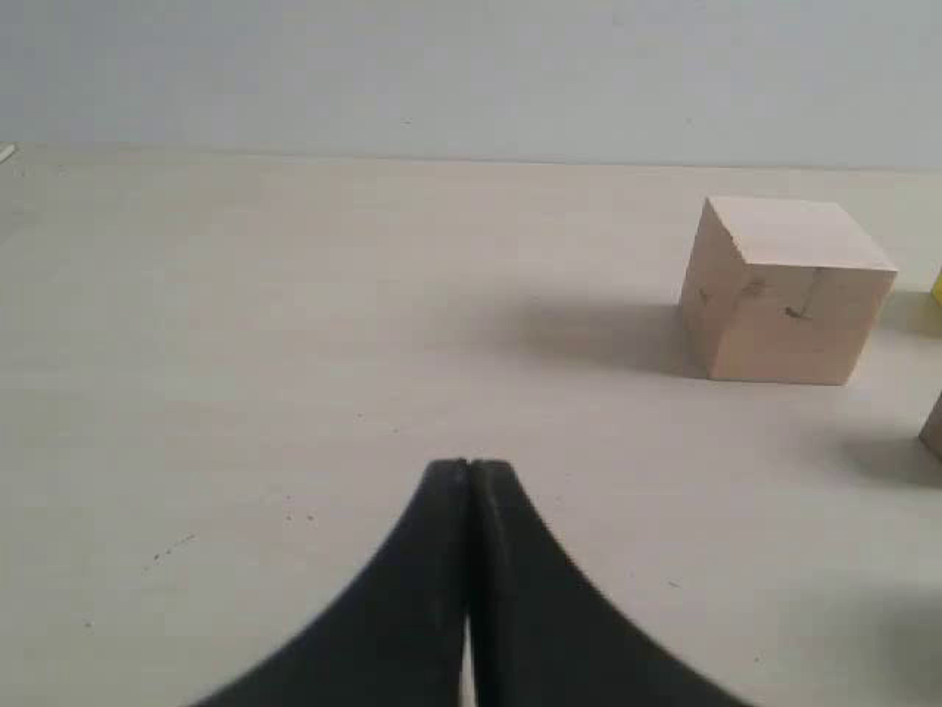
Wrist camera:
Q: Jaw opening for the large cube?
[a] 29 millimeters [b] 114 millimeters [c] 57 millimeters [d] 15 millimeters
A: b
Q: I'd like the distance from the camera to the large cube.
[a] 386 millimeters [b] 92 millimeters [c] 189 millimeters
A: a
